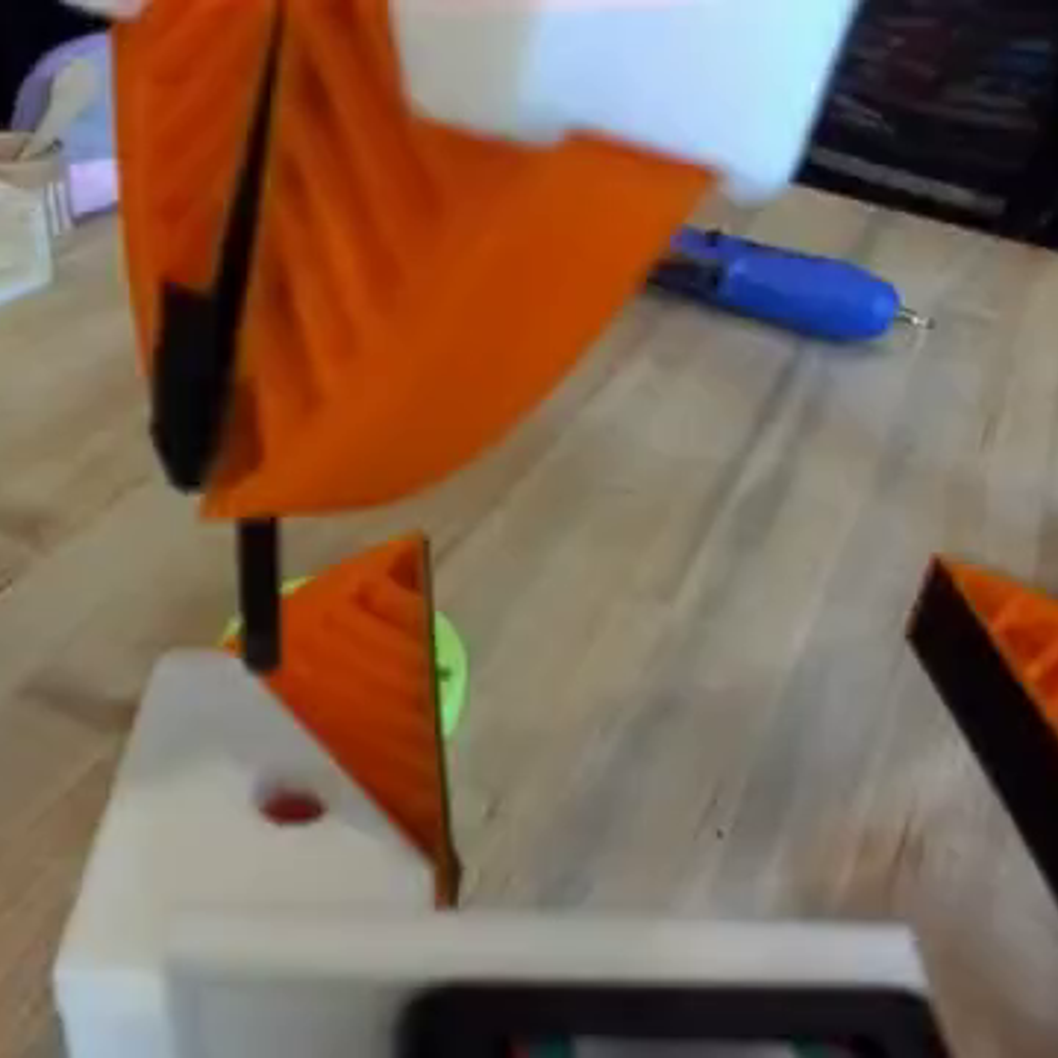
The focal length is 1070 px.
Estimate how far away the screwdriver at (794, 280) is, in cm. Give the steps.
Real size ≈ 4.6 cm
Edges: (784, 328), (801, 254)
Size in pixels = √((801 − 784)² + (328 − 254)²) = 76 px
Depth = focal length × real size / size in pixels = 1070 × 4.6 / 76 = 64.8 cm
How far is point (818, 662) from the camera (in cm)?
42.7
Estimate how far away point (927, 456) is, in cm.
56.2
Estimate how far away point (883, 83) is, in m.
1.730
